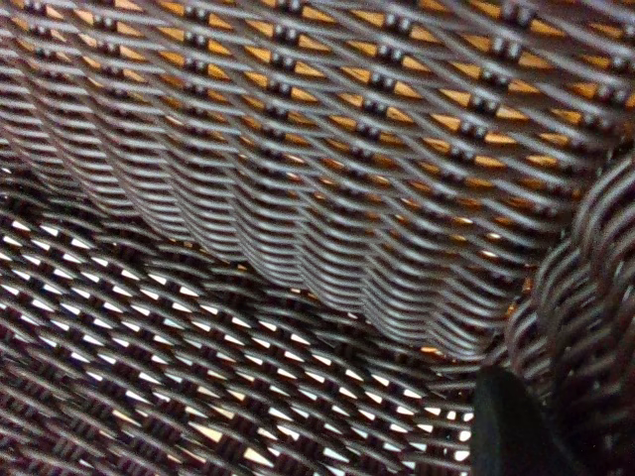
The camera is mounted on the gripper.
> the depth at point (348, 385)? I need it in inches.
8.2in.
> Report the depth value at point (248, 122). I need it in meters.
0.175m.
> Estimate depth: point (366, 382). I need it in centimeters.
20.9cm.
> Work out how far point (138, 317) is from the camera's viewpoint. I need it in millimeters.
228mm.
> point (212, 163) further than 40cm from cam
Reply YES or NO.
NO.
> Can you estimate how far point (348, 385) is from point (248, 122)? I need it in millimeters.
96mm.
